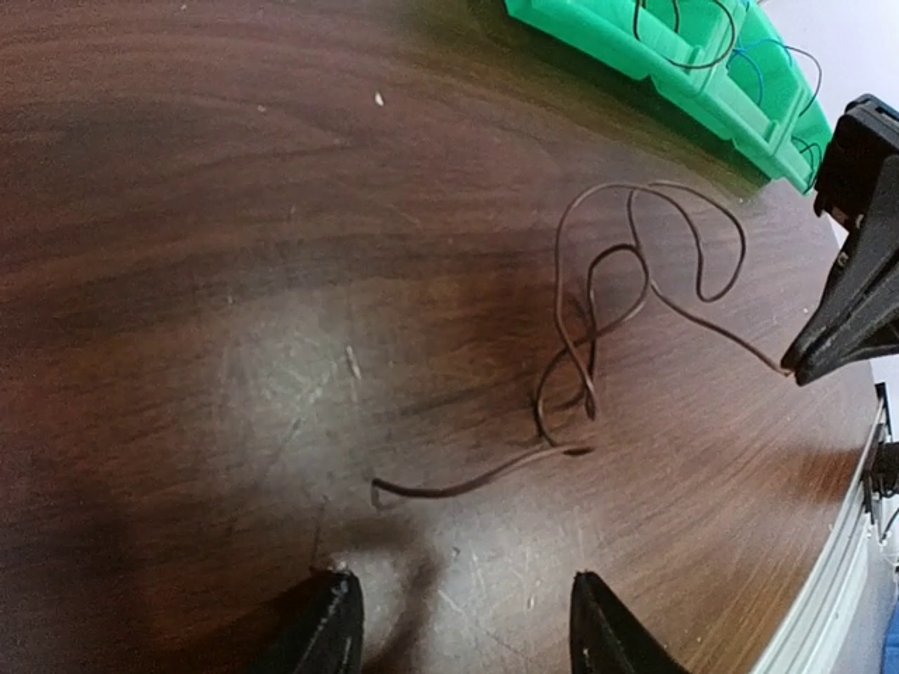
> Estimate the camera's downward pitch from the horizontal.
Approximately 55°
